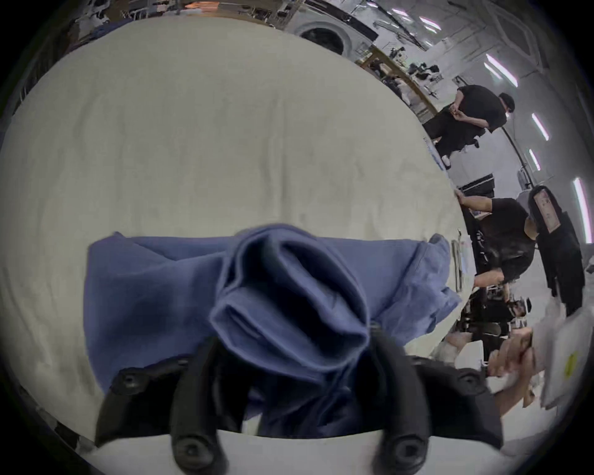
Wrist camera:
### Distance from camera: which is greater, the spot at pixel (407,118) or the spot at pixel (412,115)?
spot at pixel (412,115)

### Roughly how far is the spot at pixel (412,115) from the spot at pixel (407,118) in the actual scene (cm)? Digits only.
32

